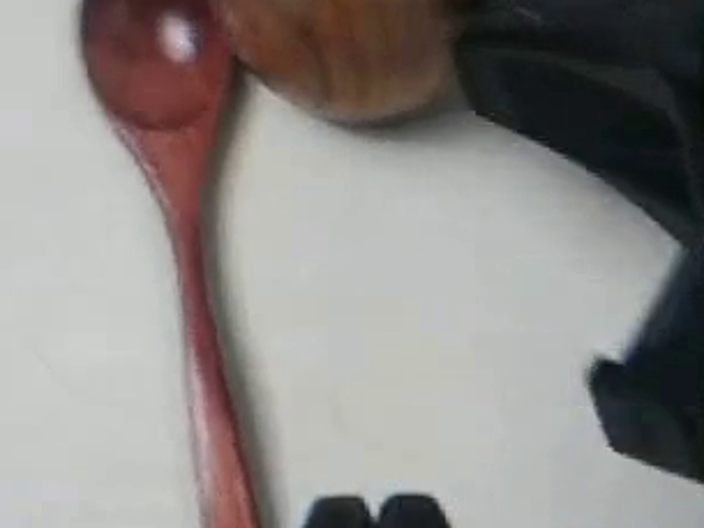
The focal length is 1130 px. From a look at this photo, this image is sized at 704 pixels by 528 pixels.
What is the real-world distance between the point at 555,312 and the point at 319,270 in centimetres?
6.8

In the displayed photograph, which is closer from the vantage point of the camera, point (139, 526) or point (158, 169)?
point (139, 526)

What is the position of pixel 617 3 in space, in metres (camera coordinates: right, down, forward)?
(0.056, -0.055, 0.242)

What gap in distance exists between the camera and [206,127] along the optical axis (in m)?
0.309

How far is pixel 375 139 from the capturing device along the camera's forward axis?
1.067 ft

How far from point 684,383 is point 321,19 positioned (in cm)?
12.4

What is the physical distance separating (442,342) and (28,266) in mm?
112

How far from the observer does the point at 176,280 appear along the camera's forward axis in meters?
0.302

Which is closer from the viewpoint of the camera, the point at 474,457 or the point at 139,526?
the point at 139,526

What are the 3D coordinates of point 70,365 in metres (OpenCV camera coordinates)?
(-0.072, 0.026, 0.291)

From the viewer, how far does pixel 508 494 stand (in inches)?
11.95

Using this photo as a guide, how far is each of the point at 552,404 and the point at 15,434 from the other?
0.467 feet

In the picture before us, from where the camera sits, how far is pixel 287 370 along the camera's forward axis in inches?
11.87

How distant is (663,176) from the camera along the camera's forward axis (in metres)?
0.260

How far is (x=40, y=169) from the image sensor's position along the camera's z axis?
0.304 metres

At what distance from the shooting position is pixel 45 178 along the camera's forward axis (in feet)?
0.996

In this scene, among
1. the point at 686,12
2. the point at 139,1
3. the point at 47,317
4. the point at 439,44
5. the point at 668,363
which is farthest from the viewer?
the point at 139,1

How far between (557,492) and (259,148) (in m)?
0.125

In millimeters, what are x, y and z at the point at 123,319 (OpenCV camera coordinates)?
(-60, 14, 297)

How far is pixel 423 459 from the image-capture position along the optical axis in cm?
30.2

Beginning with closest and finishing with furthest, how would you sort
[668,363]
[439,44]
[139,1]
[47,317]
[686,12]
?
[668,363] → [686,12] → [439,44] → [47,317] → [139,1]

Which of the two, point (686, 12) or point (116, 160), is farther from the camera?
point (116, 160)

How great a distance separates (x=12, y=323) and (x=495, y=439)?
131 mm
